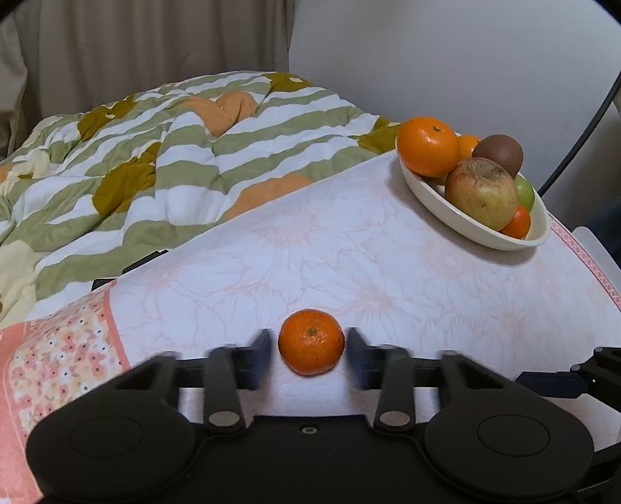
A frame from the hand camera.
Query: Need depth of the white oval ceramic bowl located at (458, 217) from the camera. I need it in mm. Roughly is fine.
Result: The white oval ceramic bowl located at (458, 217) sits about 214 mm away.
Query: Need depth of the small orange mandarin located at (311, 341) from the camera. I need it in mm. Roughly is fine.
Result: The small orange mandarin located at (311, 341) sits about 143 mm away.
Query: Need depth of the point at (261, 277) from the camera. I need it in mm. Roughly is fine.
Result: The point at (261, 277) sits about 193 mm away.
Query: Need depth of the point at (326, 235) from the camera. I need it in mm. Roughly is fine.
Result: The point at (326, 235) sits about 222 mm away.
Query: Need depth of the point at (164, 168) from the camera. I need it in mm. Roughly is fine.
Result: The point at (164, 168) sits about 454 mm away.
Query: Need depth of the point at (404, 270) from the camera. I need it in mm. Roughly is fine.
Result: The point at (404, 270) sits about 212 mm away.
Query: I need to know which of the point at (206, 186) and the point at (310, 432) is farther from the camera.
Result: The point at (206, 186) is further.
